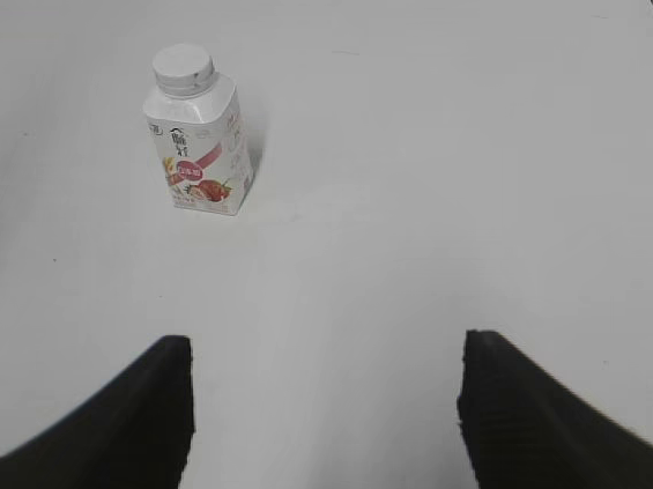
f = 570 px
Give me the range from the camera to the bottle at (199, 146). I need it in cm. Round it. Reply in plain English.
Along the camera's viewing axis, the bottle at (199, 146) is 40 centimetres out.
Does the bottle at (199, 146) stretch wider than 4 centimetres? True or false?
True
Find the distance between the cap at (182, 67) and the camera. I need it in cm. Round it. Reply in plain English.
The depth of the cap at (182, 67) is 37 centimetres.
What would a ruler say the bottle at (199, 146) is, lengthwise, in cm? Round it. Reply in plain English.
Along its longest axis, the bottle at (199, 146) measures 13 centimetres.
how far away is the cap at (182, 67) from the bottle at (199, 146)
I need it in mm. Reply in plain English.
Between the bottle at (199, 146) and the cap at (182, 67), the distance is 54 millimetres.
